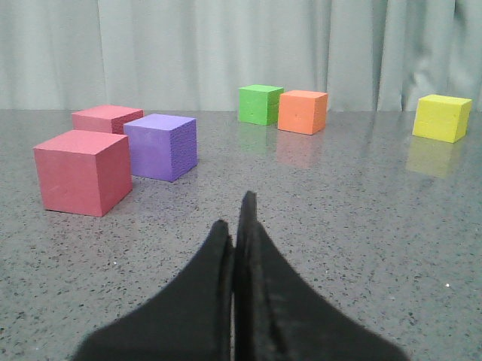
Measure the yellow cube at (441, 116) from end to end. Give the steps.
Actual size ≈ 7.8 cm
Opposite edges: (416, 112), (467, 122)
Size in pixels = √((467 − 416)² + (122 − 112)²) = 52 px
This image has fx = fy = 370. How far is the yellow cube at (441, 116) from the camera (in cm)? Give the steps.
Distance from the camera = focal length × actual size ÷ size in pixels = 370 × 7.8 ÷ 52 = 55.5 cm
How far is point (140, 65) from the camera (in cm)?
72.8
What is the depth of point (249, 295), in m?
0.084
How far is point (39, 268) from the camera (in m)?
0.268
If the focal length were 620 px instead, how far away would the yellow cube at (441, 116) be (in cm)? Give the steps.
Distance from the camera = focal length × actual size ÷ size in pixels = 620 × 7.8 ÷ 52 = 93.0 cm
